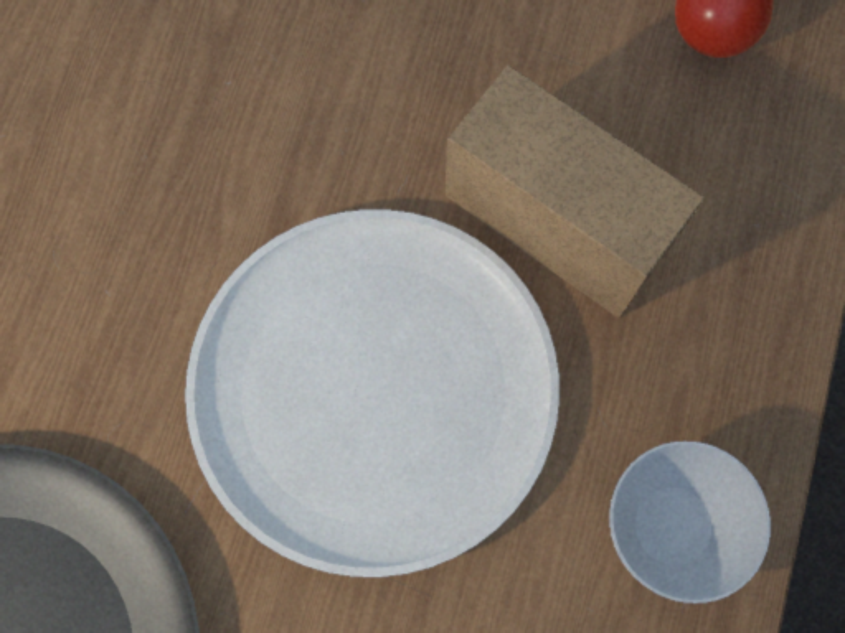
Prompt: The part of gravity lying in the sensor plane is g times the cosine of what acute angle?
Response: About 75°.

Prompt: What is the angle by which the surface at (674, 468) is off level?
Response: About 58°.

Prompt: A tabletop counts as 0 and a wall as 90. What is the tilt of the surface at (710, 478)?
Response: About 59°.

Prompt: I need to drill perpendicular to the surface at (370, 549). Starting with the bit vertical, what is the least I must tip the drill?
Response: About 20°.

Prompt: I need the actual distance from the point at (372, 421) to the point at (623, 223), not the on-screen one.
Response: About 18 cm.

